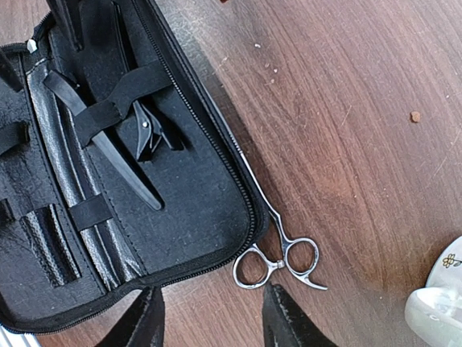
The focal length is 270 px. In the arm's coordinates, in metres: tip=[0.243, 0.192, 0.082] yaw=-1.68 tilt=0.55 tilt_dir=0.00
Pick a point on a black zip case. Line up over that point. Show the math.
Black zip case: pixel (101, 182)
Spot straight below the gripper: (218, 265)
Gap right in the image ≈ -0.074 m
Gap up in the image ≈ 0.046 m
Image right, in the arm's axes = (cos(yaw), sin(yaw)) = (cos(-1.68), sin(-1.68)) = (-0.109, -0.994)
Image up, in the arm's axes = (-sin(yaw), cos(yaw)) = (0.994, -0.109)
Move = gap right × image right + gap up × image up = -0.074 × (-0.109, -0.994) + 0.046 × (0.994, -0.109) = (0.054, 0.069) m
New position = tip + move = (0.243, 0.192) + (0.054, 0.069) = (0.297, 0.261) m
Length of the move = √(0.054² + 0.069²) = 0.088 m
Lined up to begin with (within 0.02 m)? 0.088 ≥ 0.02, so no
